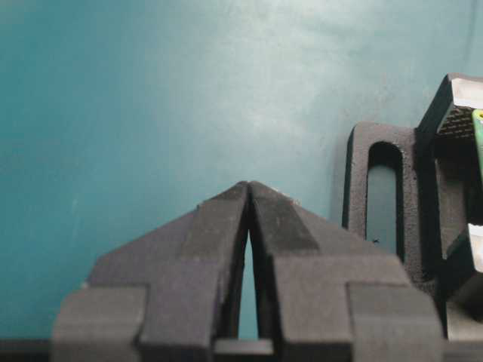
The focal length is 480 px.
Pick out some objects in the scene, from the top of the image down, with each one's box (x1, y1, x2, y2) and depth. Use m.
- black metal bracket: [343, 74, 483, 342]; 0.205 m
- green circuit board: [472, 109, 483, 179]; 0.196 m

